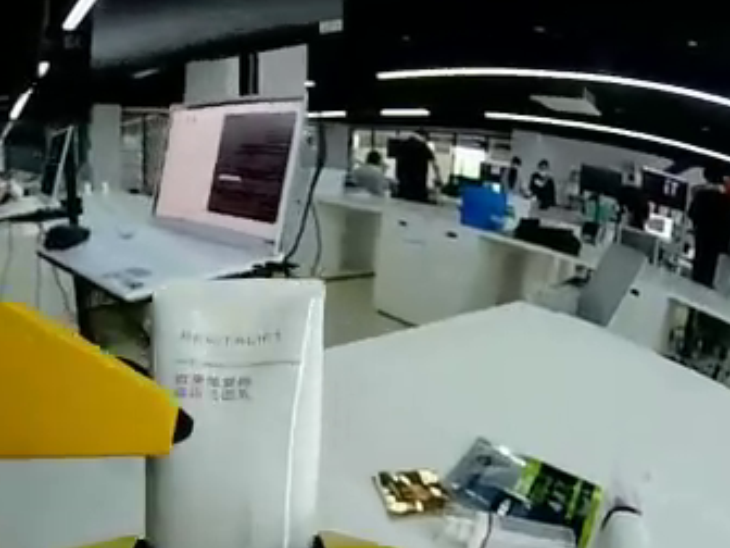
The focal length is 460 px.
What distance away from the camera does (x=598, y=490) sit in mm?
412

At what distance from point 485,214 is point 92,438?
2.882m

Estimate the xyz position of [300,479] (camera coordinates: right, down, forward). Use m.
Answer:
(-0.014, 0.051, 0.107)

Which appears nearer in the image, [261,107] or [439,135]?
[261,107]

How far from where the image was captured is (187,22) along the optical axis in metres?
0.598

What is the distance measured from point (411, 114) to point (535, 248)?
3.797m

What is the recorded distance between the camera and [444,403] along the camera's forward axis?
575 millimetres

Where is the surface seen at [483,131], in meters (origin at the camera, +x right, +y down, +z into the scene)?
(1.691, -1.928, 5.957)

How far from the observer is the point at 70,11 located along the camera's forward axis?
2.962 m

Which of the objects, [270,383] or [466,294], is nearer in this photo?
[270,383]

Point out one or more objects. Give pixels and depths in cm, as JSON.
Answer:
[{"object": "white tube", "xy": [231, 533], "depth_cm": 9.2}]

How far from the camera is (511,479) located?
0.416m

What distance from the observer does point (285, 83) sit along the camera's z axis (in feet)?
15.147

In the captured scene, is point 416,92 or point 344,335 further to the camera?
point 416,92

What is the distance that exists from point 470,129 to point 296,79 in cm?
249.1

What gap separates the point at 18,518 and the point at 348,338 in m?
2.579

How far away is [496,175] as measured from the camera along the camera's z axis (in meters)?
5.962

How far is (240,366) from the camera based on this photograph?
0.118m
